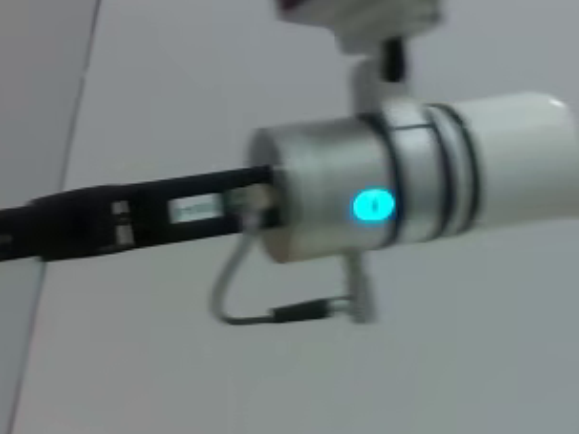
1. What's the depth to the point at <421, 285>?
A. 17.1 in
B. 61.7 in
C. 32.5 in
C
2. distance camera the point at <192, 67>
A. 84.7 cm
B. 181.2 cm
A
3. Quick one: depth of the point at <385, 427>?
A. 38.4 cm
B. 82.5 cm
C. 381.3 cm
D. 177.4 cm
B
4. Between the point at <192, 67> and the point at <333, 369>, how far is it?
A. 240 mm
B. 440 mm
A
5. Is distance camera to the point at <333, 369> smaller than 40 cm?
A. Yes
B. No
B
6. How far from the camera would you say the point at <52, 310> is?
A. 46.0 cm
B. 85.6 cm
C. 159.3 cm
B
